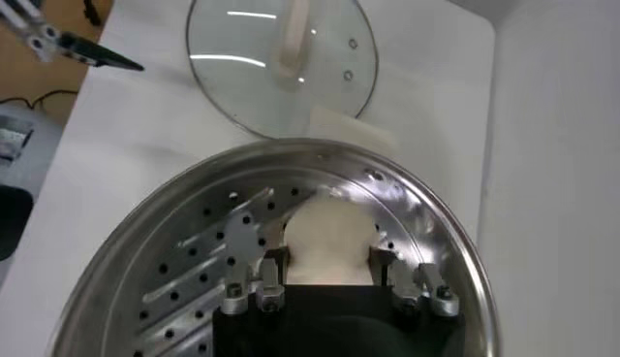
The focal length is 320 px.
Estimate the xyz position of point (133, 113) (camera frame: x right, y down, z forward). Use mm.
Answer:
(-231, -86, 404)

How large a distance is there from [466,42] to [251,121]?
1.352 feet

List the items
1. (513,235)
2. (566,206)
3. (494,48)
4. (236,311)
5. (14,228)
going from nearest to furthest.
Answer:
(236,311) < (566,206) < (513,235) < (494,48) < (14,228)

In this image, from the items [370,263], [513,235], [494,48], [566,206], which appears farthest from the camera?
[494,48]

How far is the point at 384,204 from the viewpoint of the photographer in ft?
0.87

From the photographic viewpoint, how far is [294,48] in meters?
0.41

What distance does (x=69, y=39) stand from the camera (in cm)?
25.5

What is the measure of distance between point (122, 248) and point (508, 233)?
0.48 meters

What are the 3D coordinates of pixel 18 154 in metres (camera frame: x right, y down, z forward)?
(-0.723, -0.062, 0.772)

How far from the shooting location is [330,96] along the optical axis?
470 mm

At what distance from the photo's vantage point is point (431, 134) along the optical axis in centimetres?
51.2

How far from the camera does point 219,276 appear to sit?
0.841 feet

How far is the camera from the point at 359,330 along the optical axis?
0.420 ft

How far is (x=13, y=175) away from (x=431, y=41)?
3.215 feet

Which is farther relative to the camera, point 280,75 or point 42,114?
point 42,114

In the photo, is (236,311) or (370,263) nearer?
(236,311)

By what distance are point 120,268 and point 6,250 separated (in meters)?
0.76

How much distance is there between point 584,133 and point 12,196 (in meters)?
1.09

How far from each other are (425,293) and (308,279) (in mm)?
90

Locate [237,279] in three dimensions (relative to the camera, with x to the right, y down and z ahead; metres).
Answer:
(-0.038, 0.050, 0.158)

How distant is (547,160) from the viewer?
429 mm

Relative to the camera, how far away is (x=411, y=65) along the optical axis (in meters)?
0.52

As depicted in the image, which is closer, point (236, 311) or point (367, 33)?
point (236, 311)
